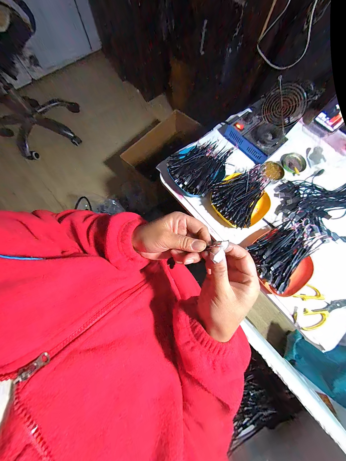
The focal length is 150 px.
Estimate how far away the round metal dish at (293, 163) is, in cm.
45.9
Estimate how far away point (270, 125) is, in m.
0.393
